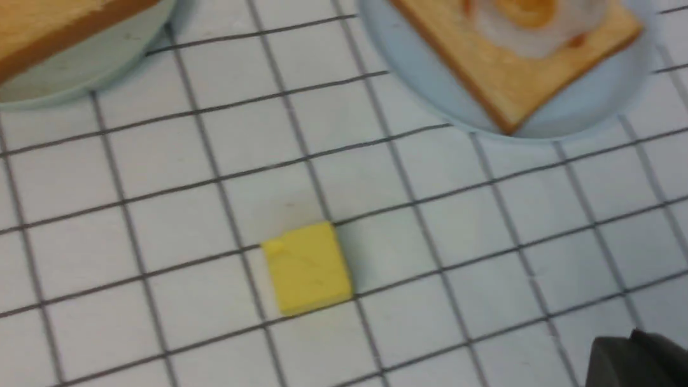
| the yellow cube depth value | 272mm. |
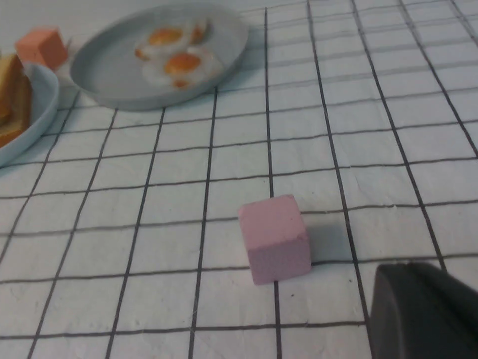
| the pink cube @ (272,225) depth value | 255mm. |
